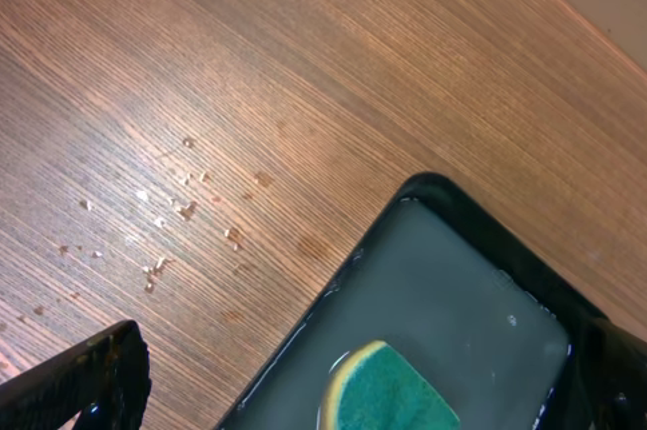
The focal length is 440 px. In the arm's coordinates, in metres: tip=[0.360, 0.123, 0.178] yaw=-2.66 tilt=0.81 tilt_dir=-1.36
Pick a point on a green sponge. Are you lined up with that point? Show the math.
Green sponge: at (380, 395)
Spot straight below the gripper: (280, 334)
Offset right in the image: about 0.061 m
Offset up in the image: about -0.036 m
Image right, in the arm's axes = (cos(yaw), sin(yaw)) = (cos(-2.66), sin(-2.66)) = (-0.886, -0.463)
Image up, in the arm's axes = (-sin(yaw), cos(yaw)) = (0.463, -0.886)
Move = offset right * image right + offset up * image up = 0.061 * (-0.886, -0.463) + (-0.036) * (0.463, -0.886) = (-0.071, 0.004) m
New position = tip + move = (0.360, 0.123) + (-0.071, 0.004) = (0.289, 0.127) m
Length of the move = sqrt((-0.071)^2 + 0.004^2) = 0.071 m
Lined up (within 0.02 m)? 0.071 >= 0.02, so no
